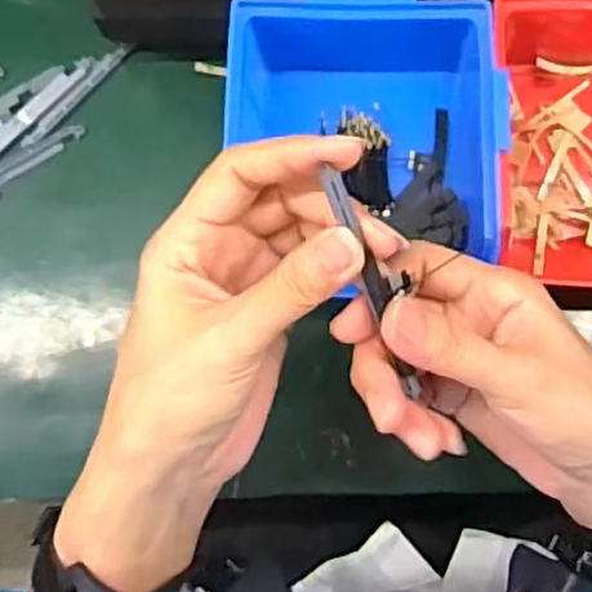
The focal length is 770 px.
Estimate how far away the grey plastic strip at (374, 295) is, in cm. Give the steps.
Edge pixels: (324, 168), (421, 395)
Actual span ≈ 8.4 cm
Span in pixels = √((421 - 324)² + (395 - 168)²) = 247 px
Distance = focal length × actual span / span in pixels = 770 × 8.4 / 247 = 26.2 cm
